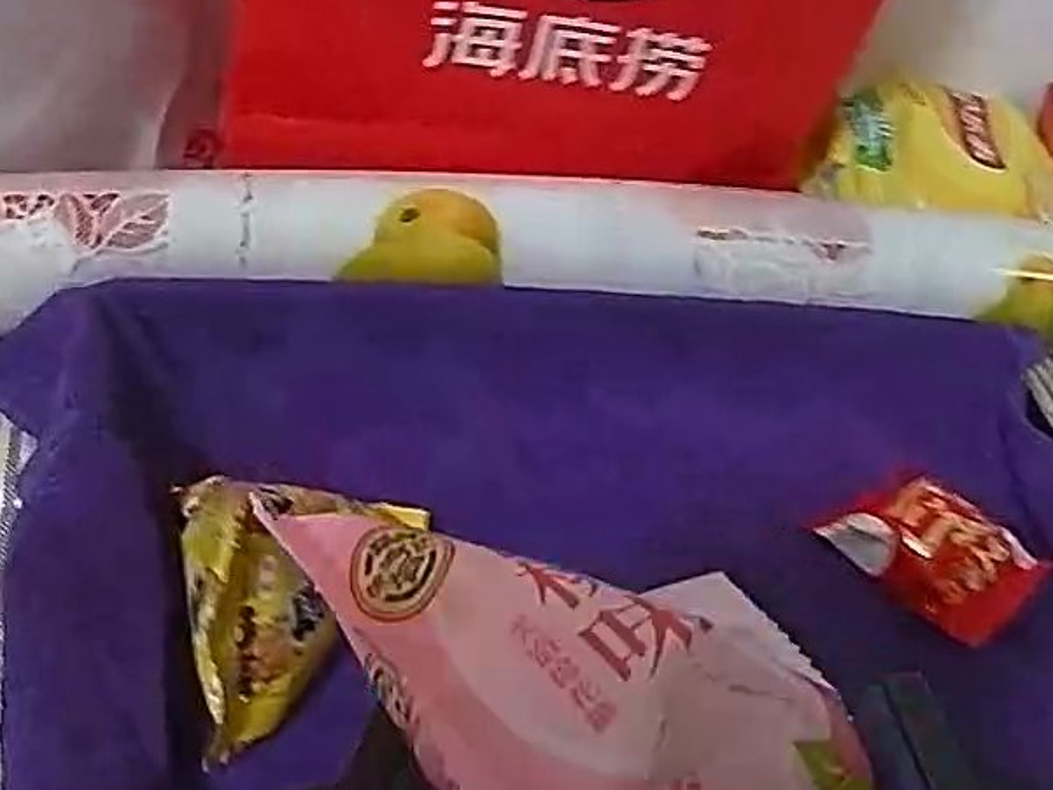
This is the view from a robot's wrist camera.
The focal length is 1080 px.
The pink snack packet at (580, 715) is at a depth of 10 centimetres.
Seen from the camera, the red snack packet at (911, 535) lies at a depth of 34 centimetres.
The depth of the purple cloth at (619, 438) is 35 centimetres.
